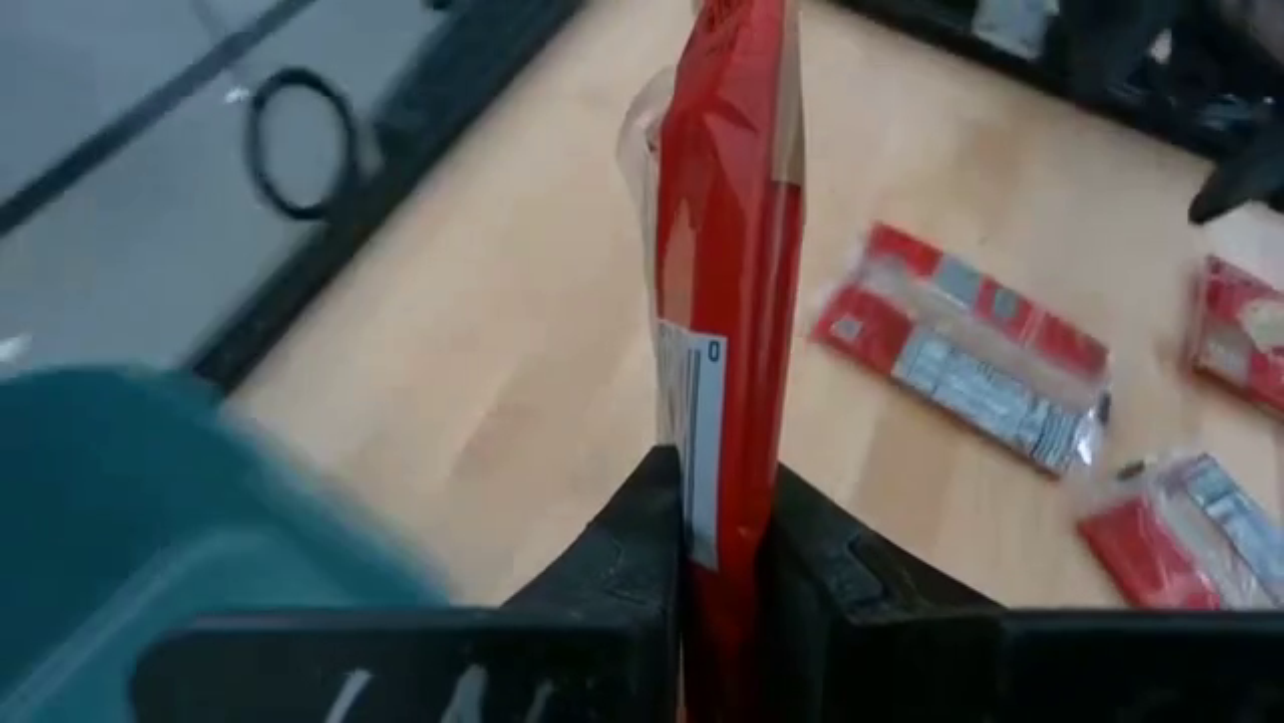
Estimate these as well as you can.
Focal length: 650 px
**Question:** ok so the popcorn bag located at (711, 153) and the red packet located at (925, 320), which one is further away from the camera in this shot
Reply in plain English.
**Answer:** The red packet is deeper.

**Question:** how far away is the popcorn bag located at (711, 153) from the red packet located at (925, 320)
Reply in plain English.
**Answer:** My estimate is 338 mm.

